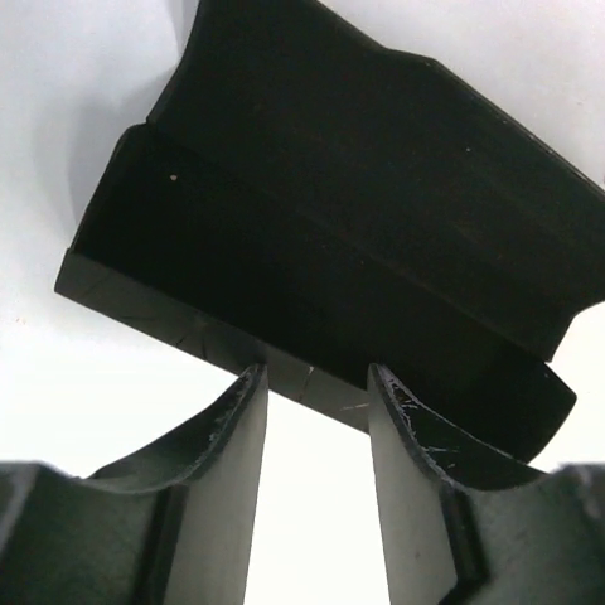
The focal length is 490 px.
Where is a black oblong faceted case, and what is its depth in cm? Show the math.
Pixel: (322, 211)
Edges: (325, 414), (476, 91)
Apparent span = sqrt((476 - 325)^2 + (414 - 91)^2) = 357 px
Real span: about 11.7 cm
Depth = focal length * real span / apparent span = 490 * 11.7 / 357 = 16.1 cm
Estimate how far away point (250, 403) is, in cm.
11.1
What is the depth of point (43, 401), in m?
0.178
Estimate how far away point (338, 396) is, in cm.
17.4
